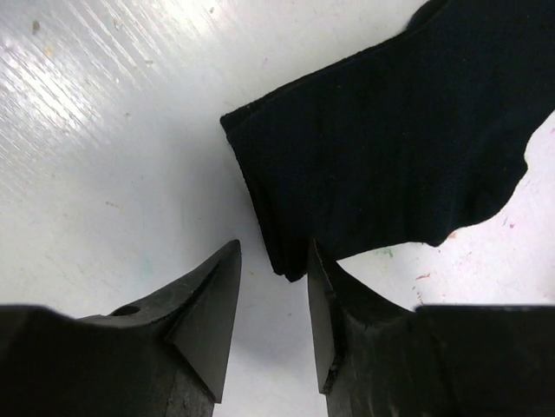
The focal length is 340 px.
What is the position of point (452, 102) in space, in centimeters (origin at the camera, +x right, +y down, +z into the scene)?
(7.4, -4.6, 14.9)

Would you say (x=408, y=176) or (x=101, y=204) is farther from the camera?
(x=408, y=176)

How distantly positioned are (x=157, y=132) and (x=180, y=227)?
3.9cm

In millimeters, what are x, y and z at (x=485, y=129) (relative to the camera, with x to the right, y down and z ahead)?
(95, -37, 159)

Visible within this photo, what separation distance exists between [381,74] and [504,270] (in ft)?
0.482

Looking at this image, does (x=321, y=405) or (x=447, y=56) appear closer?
(x=321, y=405)

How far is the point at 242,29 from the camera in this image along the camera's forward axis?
12.2 centimetres

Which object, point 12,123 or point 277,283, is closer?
point 12,123

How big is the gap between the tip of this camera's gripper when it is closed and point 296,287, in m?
0.029

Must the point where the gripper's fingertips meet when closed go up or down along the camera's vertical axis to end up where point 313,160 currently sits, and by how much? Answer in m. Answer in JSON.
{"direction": "up", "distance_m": 0.038}

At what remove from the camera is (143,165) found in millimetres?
129

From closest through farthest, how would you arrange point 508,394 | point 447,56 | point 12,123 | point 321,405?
1. point 508,394
2. point 321,405
3. point 12,123
4. point 447,56

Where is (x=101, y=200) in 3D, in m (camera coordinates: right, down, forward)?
(-0.070, -0.002, 0.129)

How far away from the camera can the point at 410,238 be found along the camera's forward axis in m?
0.171

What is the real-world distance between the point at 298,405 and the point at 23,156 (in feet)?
0.599

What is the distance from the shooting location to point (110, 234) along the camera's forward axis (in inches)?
5.27

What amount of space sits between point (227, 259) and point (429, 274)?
0.124m

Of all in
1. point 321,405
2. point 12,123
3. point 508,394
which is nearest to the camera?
point 508,394

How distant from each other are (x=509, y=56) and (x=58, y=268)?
21.0cm

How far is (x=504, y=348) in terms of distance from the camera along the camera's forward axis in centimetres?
3.1

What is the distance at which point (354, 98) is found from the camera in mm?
139

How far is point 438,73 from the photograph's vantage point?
14.3 centimetres

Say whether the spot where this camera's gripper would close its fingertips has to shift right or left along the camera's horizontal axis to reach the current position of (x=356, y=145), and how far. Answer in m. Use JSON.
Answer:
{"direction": "right", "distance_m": 0.036}

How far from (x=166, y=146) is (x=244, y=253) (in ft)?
0.186

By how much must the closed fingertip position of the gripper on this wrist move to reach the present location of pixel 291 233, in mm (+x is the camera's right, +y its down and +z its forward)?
(9, -7, 2)

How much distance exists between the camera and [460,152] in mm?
159

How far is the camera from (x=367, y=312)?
7.4 centimetres
